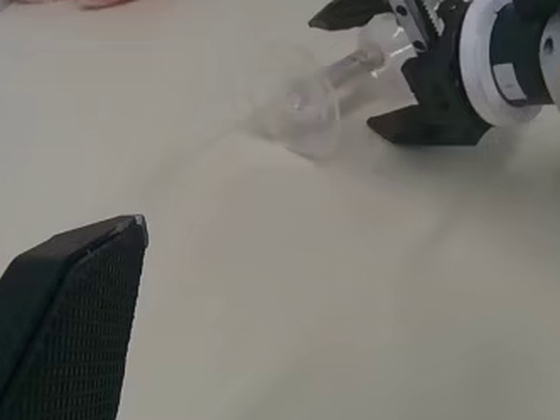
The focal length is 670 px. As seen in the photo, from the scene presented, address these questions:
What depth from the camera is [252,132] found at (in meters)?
0.393

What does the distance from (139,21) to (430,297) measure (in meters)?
0.368

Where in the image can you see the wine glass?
(299, 107)

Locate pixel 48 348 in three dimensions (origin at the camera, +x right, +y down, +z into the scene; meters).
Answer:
(-0.024, 0.014, 0.070)

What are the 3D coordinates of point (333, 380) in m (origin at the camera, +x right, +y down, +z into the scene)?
(0.020, 0.065, 0.256)

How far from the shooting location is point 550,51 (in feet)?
0.906

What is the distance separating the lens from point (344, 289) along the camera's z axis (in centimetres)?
29.2

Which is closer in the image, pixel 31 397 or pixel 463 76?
pixel 31 397

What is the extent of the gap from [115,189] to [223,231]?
69 millimetres

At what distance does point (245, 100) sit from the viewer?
0.422m

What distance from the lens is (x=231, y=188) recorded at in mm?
352

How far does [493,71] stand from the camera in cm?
30.4

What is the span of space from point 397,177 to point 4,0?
0.400 meters

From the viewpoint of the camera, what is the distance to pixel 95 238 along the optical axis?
0.289ft

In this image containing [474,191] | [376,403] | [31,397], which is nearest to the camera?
[31,397]

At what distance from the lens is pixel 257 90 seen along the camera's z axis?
43.0 centimetres

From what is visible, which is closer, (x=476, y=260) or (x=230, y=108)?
(x=476, y=260)

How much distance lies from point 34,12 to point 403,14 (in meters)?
0.357
